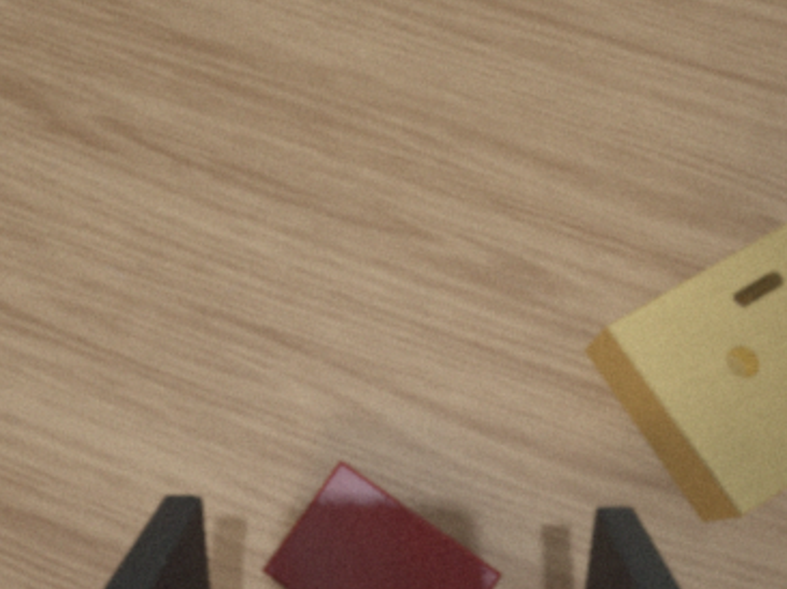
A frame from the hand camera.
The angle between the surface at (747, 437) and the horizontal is 0 deg.
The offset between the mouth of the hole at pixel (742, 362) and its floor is 0.6 cm.
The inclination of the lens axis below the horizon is 67 deg.
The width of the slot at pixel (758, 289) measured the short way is 0.4 cm.
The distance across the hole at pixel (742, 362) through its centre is 0.8 cm.
